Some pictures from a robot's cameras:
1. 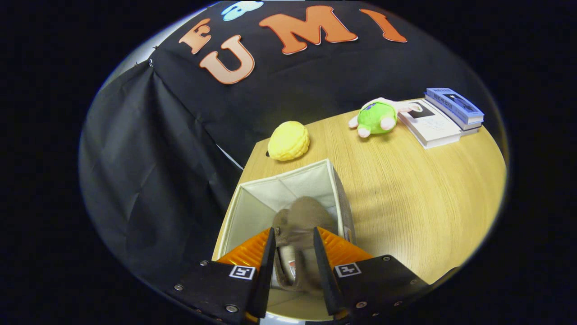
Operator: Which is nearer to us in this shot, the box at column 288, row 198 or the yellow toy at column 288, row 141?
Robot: The box, by the look of it.
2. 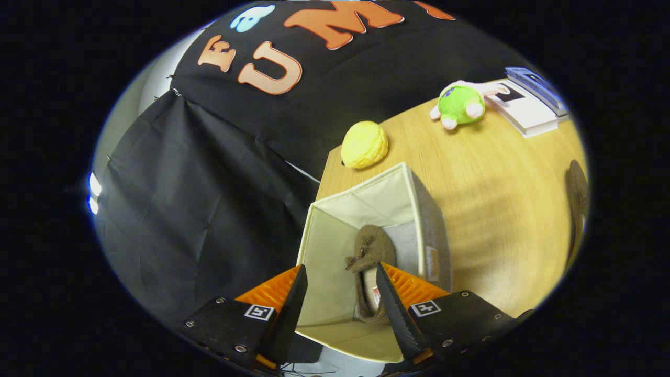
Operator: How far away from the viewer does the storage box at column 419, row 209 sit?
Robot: I'd estimate 15.8 cm.
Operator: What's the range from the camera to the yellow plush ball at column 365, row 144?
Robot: Its depth is about 45.0 cm.
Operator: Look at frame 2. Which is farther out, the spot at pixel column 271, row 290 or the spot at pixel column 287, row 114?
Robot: I think the spot at pixel column 287, row 114.
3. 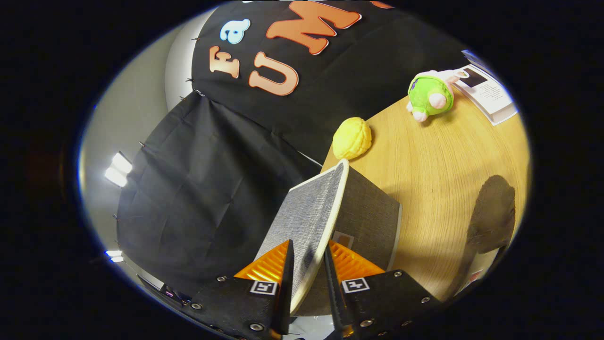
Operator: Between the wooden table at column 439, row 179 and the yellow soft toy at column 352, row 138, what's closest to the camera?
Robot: Looks like the wooden table.
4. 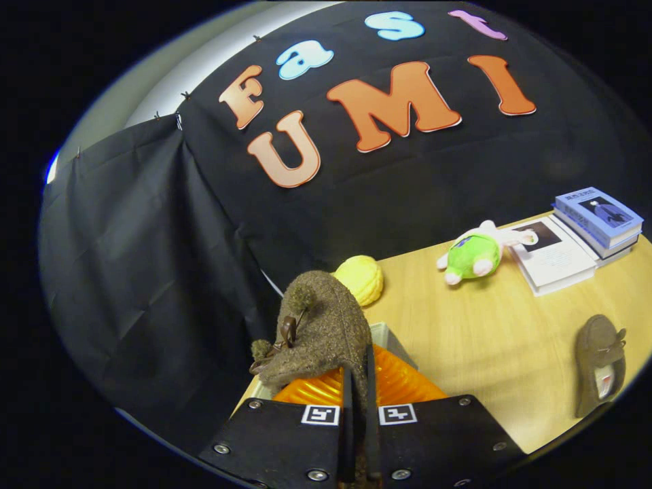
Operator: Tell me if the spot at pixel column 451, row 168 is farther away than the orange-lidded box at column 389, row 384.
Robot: yes
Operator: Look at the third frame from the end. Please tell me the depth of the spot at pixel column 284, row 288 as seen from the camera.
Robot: The depth is 10.0 cm.
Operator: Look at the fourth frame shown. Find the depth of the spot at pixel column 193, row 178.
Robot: It's roughly 95.0 cm from the lens.
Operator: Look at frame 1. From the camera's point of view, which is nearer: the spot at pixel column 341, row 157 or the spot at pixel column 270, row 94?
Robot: The spot at pixel column 341, row 157 is nearer.
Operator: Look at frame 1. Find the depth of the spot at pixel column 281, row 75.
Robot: About 57.8 cm.
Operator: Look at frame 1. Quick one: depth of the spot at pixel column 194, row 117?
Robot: I'd say 77.1 cm.
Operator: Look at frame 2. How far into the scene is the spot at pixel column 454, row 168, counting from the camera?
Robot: Maybe 31.6 cm.
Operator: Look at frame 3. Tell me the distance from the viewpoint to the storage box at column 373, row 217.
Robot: Its depth is about 20.4 cm.
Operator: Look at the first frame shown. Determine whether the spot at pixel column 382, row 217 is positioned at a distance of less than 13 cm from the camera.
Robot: no
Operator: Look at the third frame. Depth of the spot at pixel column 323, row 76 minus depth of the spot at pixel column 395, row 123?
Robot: That's about 16.3 cm.
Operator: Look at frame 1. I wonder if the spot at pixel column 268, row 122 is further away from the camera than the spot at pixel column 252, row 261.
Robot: yes
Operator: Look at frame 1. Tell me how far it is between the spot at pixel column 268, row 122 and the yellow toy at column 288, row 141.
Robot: Roughly 40.7 cm.
